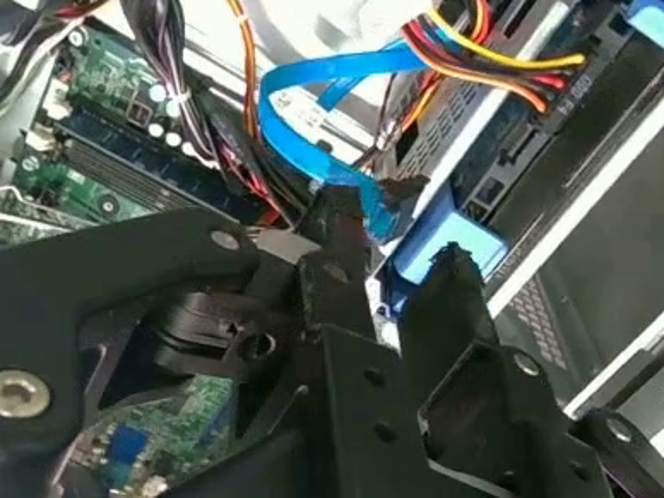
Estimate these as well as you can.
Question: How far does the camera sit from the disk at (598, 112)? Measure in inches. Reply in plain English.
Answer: Relative to the camera, the disk at (598, 112) sits at a depth of 7.4 in.

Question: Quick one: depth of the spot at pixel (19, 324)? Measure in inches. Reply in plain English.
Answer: The z-distance from the camera to the spot at pixel (19, 324) is 2.9 in.

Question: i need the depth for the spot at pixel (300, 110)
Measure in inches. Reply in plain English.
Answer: The spot at pixel (300, 110) appears at a camera distance of 11.4 in.

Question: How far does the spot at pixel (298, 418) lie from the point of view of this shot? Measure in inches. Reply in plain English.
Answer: The depth of the spot at pixel (298, 418) is 3.5 in.

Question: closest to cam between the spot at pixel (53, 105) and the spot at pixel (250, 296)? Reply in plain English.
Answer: Comparing the spot at pixel (53, 105) with the spot at pixel (250, 296), the nearer to the camera is the spot at pixel (250, 296).

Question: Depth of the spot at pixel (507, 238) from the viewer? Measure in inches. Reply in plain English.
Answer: The camera sees the spot at pixel (507, 238) at a depth of 8.1 in.

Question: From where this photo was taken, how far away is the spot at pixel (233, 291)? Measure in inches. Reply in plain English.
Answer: The spot at pixel (233, 291) lies at roughly 4.2 in from the camera.

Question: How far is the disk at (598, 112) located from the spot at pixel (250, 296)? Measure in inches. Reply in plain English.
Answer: Measured in 3D, the distance from the disk at (598, 112) to the spot at pixel (250, 296) is 5.0 in.

